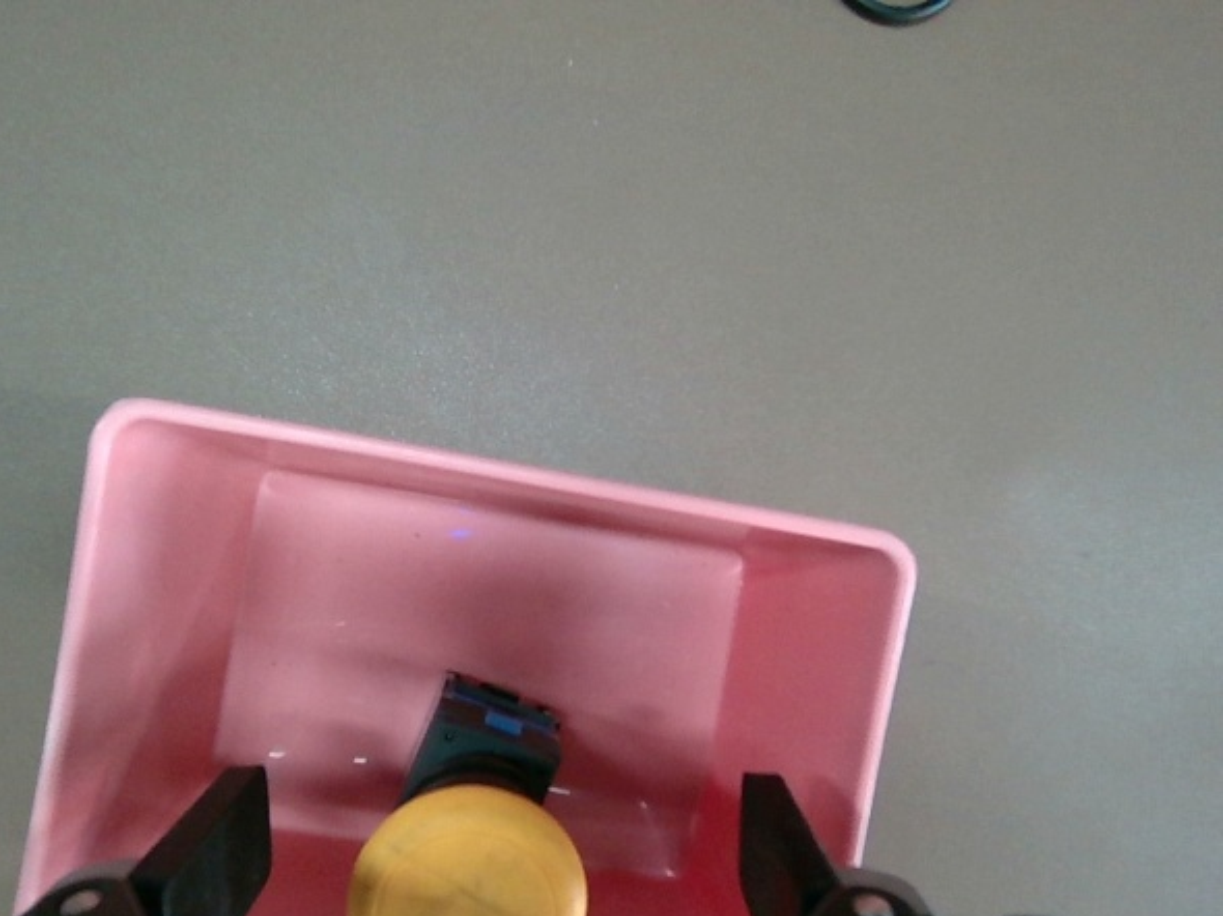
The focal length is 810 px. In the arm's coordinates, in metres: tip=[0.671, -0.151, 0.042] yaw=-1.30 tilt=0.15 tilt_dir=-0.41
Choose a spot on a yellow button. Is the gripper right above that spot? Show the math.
Yellow button: at (467, 894)
Going straight down, the gripper lands at: (512, 792)
Error right in the image ≈ -0.009 m
Error up in the image ≈ -0.003 m
Image right, in the arm's axes = (cos(yaw), sin(yaw)) = (cos(-1.30), sin(-1.30)) = (0.267, -0.964)
Image up, in the arm's axes = (-sin(yaw), cos(yaw)) = (0.964, 0.267)
Move = error right · image right + error up · image up = -0.009 · (0.267, -0.964) + (-0.003) · (0.964, 0.267) = (-0.005, 0.008) m
Goal = tip + move = (0.671, -0.151) + (-0.005, 0.008) = (0.666, -0.143) m
Distance to move = √((-0.005)² + 0.008²) = 0.009 m
Lined up (within 0.02 m)? 0.009 < 0.02, so yes
